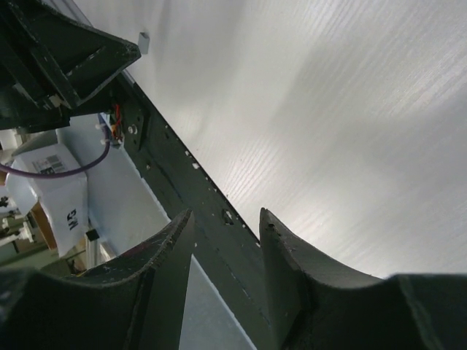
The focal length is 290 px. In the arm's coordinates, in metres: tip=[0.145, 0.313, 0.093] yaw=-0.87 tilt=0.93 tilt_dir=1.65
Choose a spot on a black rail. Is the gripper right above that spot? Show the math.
Black rail: pixel (191, 192)
Where the gripper would land: (313, 176)
Error right in the image ~ -0.152 m
Error up in the image ~ -0.065 m
Image right, in the arm's axes = (cos(yaw), sin(yaw)) = (cos(-0.87), sin(-0.87)) = (0.645, -0.764)
Image up, in the arm's axes = (-sin(yaw), cos(yaw)) = (0.764, 0.645)
Move = error right * image right + error up * image up = -0.152 * (0.645, -0.764) + (-0.065) * (0.764, 0.645) = (-0.148, 0.074) m
Target = tip + move = (0.145, 0.313) + (-0.148, 0.074) = (-0.003, 0.387) m
Length of the move = sqrt((-0.148)**2 + 0.074**2) = 0.165 m
Lined up (within 0.02 m)? 0.165 >= 0.02, so no
